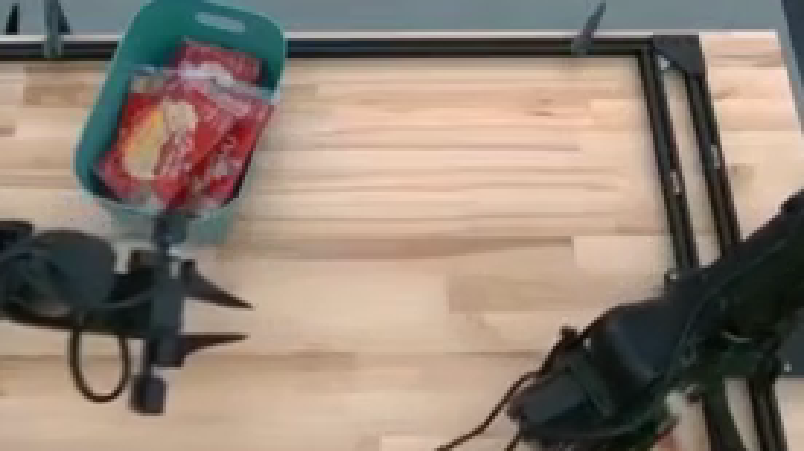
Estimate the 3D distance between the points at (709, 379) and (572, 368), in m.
0.185
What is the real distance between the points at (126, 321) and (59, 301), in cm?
7.8
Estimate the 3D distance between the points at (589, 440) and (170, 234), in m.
0.459
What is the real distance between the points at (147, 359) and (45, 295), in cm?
14.4
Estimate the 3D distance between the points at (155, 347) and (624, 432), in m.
0.453
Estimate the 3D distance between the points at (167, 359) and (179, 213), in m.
0.126
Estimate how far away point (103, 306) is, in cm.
77.9
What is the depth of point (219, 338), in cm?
83.1
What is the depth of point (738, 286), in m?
0.712
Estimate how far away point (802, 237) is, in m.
0.679
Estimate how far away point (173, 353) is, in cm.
80.3
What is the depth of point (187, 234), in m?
0.813
